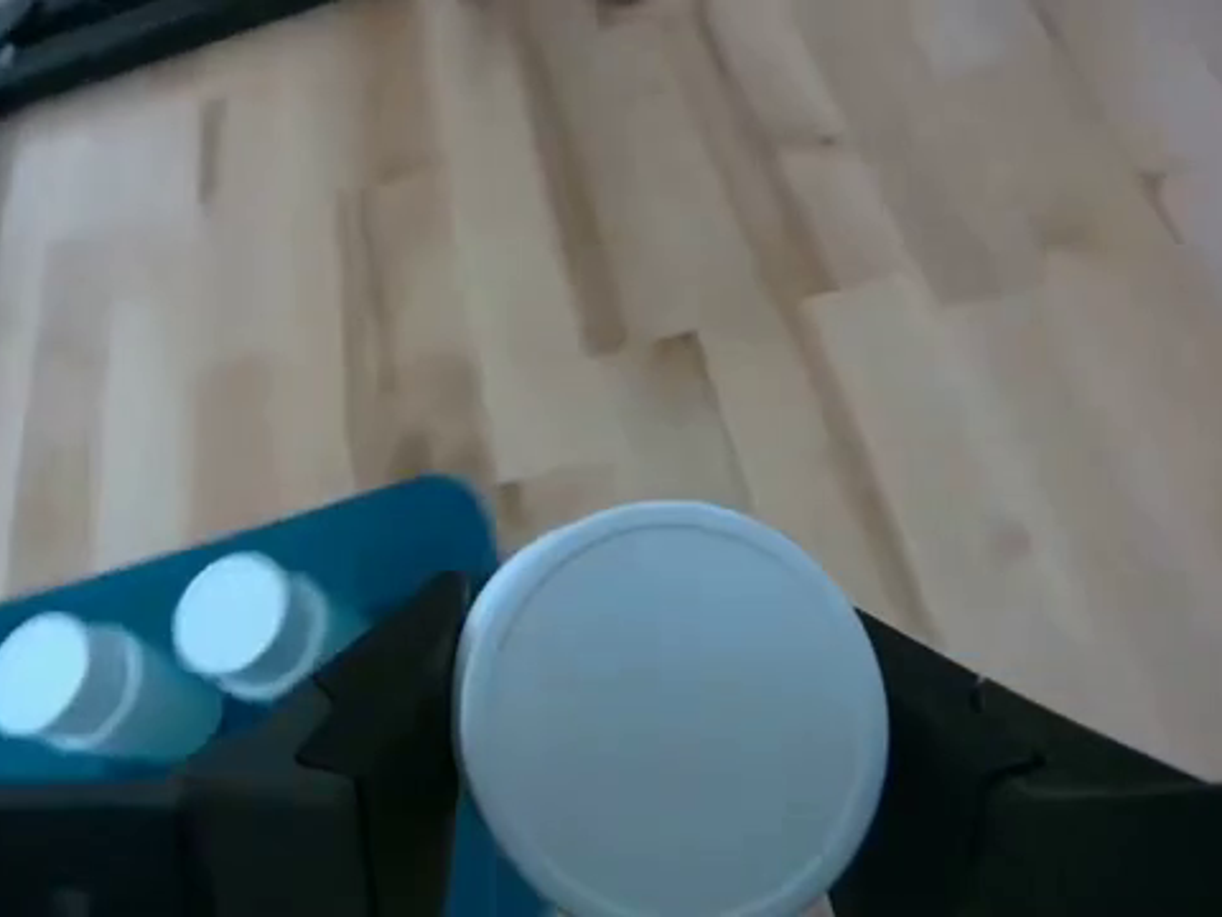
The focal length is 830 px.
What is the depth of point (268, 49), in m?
0.486
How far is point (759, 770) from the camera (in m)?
0.069
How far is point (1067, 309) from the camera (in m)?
0.299
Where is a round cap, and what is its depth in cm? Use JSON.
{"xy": [675, 709], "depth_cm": 7.1}
